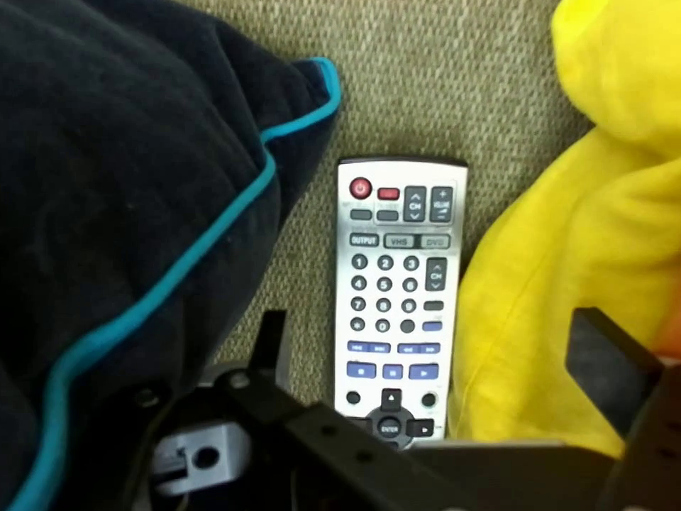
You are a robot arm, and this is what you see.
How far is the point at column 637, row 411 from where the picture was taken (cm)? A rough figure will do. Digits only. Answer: 13
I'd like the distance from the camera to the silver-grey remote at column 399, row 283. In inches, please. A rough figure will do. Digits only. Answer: 8
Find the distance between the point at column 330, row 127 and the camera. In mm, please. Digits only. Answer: 194
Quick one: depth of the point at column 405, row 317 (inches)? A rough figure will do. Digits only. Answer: 8
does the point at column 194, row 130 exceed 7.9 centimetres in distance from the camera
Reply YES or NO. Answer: YES
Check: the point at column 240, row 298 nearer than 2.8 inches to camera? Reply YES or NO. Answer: NO
